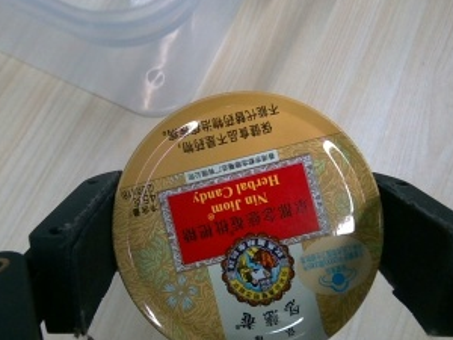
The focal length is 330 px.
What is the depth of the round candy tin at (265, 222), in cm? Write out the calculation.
Actual span ≈ 6.7 cm
Endpoints: (114, 222), (381, 222)
Span in the image = 381 − 114 = 267 px
Depth = focal length × actual span / span in the image = 330 × 6.7 / 267 = 8.3 cm
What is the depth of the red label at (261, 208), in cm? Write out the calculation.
Actual span ≈ 3.4 cm
Endpoints: (176, 230), (311, 197)
Span in the image = √((311 − 176)² + (230 − 197)²) = 139 px
Depth = focal length × actual span / span in the image = 330 × 3.4 / 139 = 8.1 cm
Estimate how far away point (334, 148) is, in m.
0.081
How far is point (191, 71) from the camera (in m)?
0.223
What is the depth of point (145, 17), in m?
0.232
